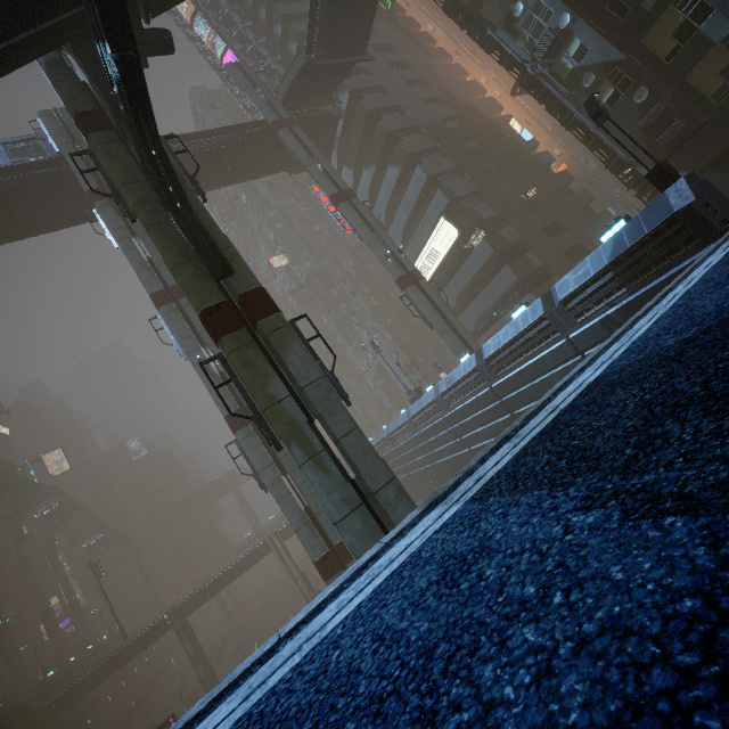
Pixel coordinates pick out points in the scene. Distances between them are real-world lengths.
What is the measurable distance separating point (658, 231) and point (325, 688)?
612 inches

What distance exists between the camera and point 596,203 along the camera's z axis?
47.2m

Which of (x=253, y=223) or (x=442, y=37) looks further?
(x=253, y=223)

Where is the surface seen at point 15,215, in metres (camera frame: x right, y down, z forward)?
(-25.11, -10.69, 26.22)

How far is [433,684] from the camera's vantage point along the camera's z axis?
4.60 ft

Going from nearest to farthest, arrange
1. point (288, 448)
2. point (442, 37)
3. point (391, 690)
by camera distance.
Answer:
1. point (391, 690)
2. point (288, 448)
3. point (442, 37)

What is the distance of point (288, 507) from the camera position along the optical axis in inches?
755

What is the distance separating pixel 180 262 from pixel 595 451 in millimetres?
12113

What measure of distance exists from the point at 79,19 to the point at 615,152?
25.3 meters

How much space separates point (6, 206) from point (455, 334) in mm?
32917

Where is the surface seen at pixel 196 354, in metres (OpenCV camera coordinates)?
(-9.79, -0.56, 21.25)

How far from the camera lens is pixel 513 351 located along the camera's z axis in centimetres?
1939

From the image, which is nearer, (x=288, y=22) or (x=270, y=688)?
(x=270, y=688)

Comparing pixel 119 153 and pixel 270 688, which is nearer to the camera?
pixel 270 688

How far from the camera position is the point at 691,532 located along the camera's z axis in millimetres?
1230

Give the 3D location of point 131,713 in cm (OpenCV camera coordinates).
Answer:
(-3030, 4541, 4741)

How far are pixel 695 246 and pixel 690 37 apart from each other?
14195mm

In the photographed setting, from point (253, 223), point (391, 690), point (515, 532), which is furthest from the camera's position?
point (253, 223)

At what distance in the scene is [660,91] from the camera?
18.1 meters

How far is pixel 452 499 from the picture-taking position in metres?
3.62

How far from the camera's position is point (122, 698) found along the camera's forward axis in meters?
50.6

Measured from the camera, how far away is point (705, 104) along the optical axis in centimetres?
1809

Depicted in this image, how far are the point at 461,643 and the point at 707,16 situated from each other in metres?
27.9
